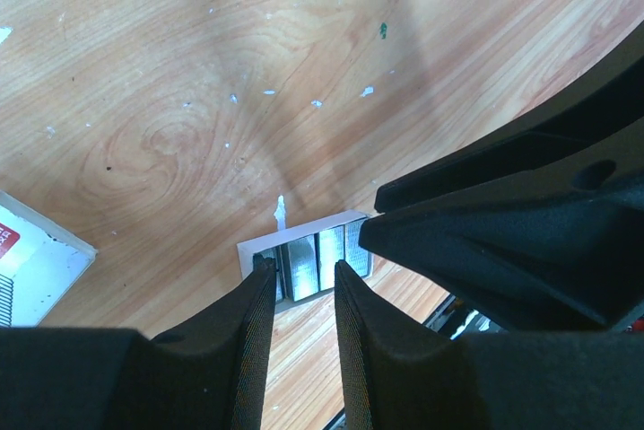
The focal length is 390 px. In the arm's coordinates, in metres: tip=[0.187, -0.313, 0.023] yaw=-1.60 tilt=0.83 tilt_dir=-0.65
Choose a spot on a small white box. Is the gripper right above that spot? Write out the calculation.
Small white box: pixel (6, 261)
Going straight down, the gripper lands at: (297, 263)
Error right in the picture ≈ -0.090 m
Error up in the picture ≈ 0.017 m
Picture right, in the arm's axes = (cos(yaw), sin(yaw)) = (cos(-1.60), sin(-1.60)) = (-0.029, -1.000)
Picture up, in the arm's axes = (-sin(yaw), cos(yaw)) = (1.000, -0.029)
Move = error right × picture right + error up × picture up = -0.090 × (-0.029, -1.000) + 0.017 × (1.000, -0.029) = (0.020, 0.090) m
Goal = tip + move = (0.187, -0.313) + (0.020, 0.090) = (0.207, -0.223) m
Length of the move = √(0.020² + 0.090²) = 0.092 m
Lined up (within 0.02 m)? 0.092 ≥ 0.02, so no
